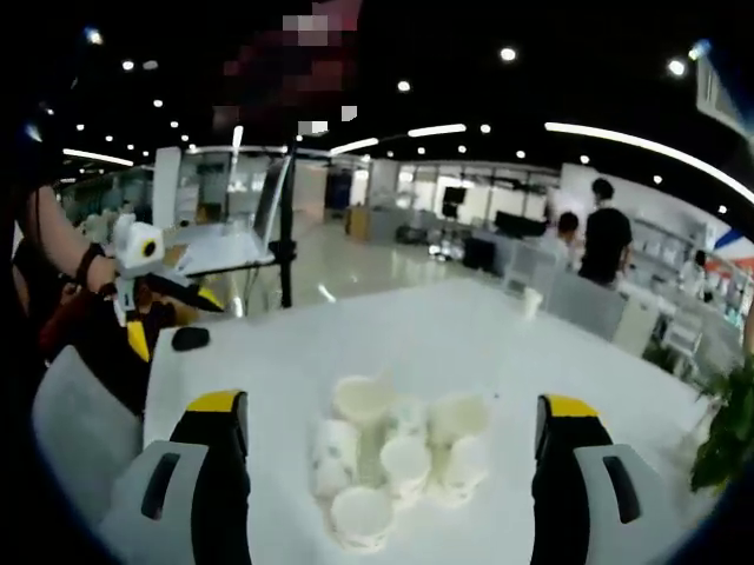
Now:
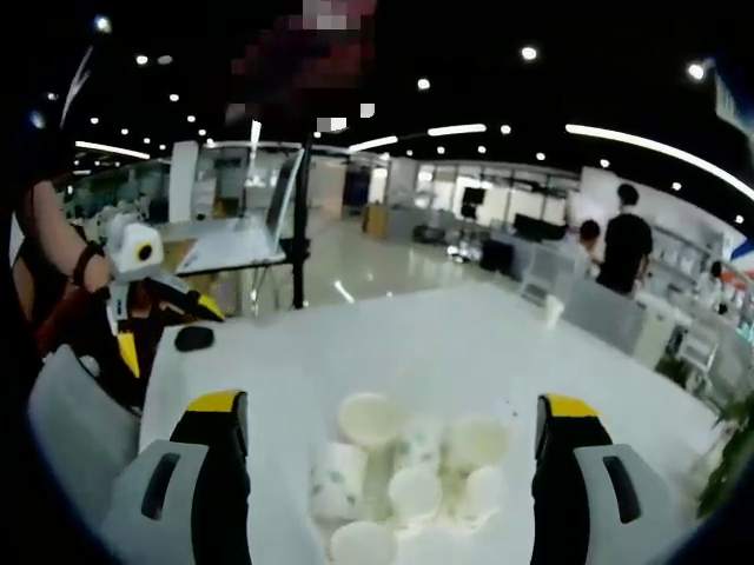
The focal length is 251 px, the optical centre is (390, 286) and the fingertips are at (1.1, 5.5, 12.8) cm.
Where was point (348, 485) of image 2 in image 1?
[344, 458]
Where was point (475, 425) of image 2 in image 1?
[457, 402]
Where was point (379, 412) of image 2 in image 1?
[369, 391]
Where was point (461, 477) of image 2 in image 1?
[446, 448]
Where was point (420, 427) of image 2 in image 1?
[406, 405]
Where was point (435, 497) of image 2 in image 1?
[423, 465]
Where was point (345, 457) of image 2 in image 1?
[340, 432]
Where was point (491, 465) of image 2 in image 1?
[473, 435]
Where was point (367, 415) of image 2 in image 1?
[358, 395]
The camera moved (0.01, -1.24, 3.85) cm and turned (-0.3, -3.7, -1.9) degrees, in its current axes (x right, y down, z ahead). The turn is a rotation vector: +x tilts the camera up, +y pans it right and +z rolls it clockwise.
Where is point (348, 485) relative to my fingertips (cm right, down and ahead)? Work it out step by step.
In image 1: (344, 458)
Lens distortion: too large to triangulate
Depth by eye ~ 18.7 cm
Right of the camera ~ -4.2 cm
Down from the camera ~ 19.8 cm
Offset = (right, down, depth) - fingertips = (-4.2, 19.8, 18.7) - (1.1, 5.5, 12.8) = (-5.3, 14.3, 5.9) cm
If I closed now, would that point be between the fingertips? no
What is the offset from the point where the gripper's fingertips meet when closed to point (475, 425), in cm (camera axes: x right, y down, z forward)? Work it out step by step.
In image 1: (457, 402)
Lens distortion: too large to triangulate
Depth by eye ~ 25.5 cm
Right of the camera ~ 10.2 cm
Down from the camera ~ 16.7 cm
Offset = (right, down, depth) - fingertips = (10.2, 16.7, 25.5) - (1.1, 5.5, 12.8) = (9.1, 11.2, 12.7) cm
If I closed now, would that point be between the fingertips? no
